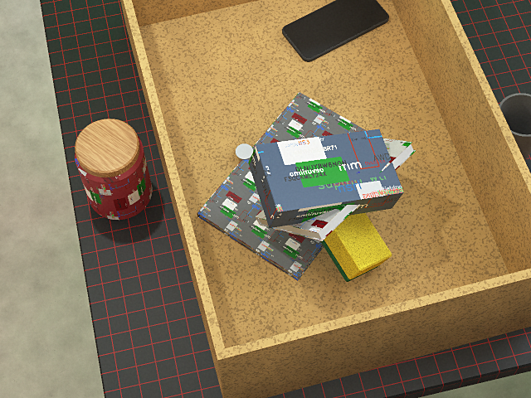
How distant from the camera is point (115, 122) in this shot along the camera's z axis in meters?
1.24

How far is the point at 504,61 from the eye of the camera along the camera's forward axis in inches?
56.42

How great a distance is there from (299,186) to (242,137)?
0.23 m

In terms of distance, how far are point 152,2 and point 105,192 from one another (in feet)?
1.09

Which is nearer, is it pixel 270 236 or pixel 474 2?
pixel 270 236

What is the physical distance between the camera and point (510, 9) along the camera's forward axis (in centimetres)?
147.9

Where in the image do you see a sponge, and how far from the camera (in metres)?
(356, 246), 1.228 metres

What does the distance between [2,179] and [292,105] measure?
1.14 metres

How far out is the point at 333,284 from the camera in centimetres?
126.6

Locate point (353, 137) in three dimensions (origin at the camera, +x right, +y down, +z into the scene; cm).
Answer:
(10.8, -7.5, 122.1)

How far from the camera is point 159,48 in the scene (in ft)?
4.75

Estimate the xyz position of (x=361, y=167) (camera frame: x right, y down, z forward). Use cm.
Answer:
(11.5, -3.8, 120.2)

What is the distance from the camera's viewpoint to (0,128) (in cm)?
238.8

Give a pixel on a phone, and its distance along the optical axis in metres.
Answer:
(333, 26), 1.454 metres

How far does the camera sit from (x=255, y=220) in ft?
4.26

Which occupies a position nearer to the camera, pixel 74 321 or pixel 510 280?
pixel 510 280

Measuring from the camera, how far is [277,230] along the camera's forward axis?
1.29 meters

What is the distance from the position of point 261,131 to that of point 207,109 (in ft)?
0.28

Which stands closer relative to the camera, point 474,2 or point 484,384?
point 474,2
